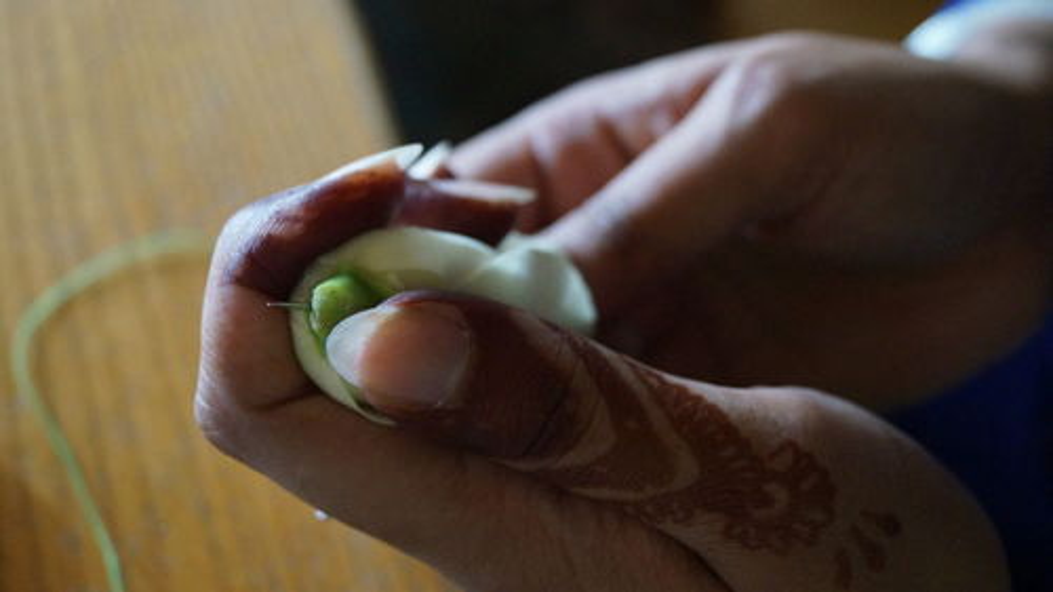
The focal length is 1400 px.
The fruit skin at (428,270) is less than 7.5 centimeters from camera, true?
no

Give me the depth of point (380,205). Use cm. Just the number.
17.9

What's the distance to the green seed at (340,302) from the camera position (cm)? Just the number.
16.7

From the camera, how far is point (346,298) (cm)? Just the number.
16.8

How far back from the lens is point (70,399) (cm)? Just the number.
23.6

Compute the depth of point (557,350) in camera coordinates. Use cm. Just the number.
17.2

